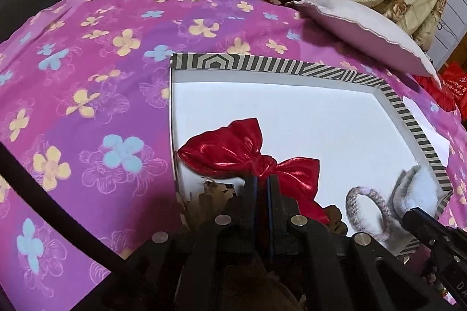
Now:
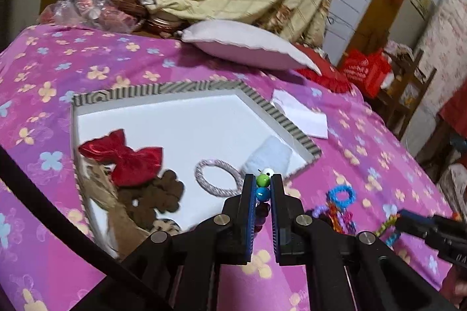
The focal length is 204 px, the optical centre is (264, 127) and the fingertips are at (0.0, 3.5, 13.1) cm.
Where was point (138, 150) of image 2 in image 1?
[284, 162]
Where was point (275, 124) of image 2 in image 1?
[414, 144]
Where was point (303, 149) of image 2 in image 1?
[436, 181]
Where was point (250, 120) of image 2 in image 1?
[390, 131]
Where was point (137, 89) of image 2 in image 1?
[274, 63]
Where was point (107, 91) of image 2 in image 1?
[230, 56]
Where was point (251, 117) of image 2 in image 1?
[390, 128]
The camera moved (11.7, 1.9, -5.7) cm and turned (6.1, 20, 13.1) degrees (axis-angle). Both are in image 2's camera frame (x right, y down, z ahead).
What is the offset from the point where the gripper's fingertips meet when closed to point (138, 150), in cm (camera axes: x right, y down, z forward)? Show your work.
Match in image 1: (284, 162)
Lens distortion: too large to triangulate
Depth ~ 20.2 cm
Right of the camera ~ -14.5 cm
Down from the camera ~ 2.6 cm
From the fingertips = (right, down, depth) - fingertips = (-14.5, 2.6, 20.2) - (0.0, 3.5, 13.1) = (-14.5, -0.9, 7.1) cm
Between the fingers? no
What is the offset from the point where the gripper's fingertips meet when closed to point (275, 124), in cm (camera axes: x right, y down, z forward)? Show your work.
Match in image 1: (414, 144)
Lens distortion: too large to triangulate
Depth ~ 37.8 cm
Right of the camera ~ 2.2 cm
Down from the camera ~ -0.6 cm
From the fingertips = (right, down, depth) - fingertips = (2.2, -0.6, 37.8) - (0.0, 3.5, 13.1) = (2.2, -4.1, 24.7) cm
Between the fingers? no
